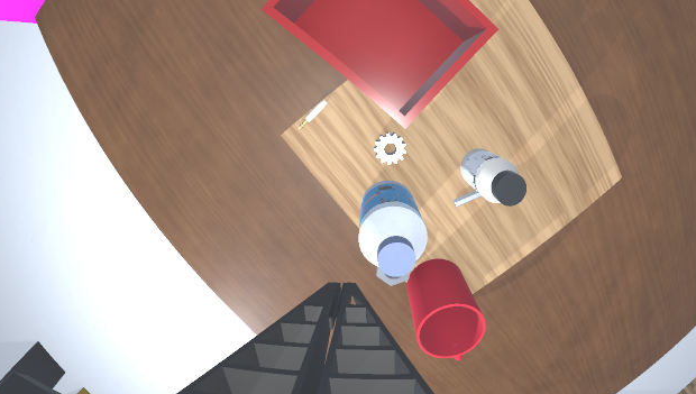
closer to camera (the mug at pixel 448,323 vs the bottle at pixel 391,228) - the bottle
range to the plug at pixel 313,113 - 14.1 in
more remote of the gear at pixel 390,155 and the surface at 573,373 - the surface at 573,373
lens-to-bin at pixel 382,20 distance - 13.0 in
closest to lens, the surface at 200,111 or the surface at 464,391 - the surface at 200,111
the surface at 575,211 camera distance - 14.8 in
true distance the plug at pixel 313,113 to the bin at pixel 382,20 - 4.8 in
camera range to the surface at 607,93 - 13.0 in
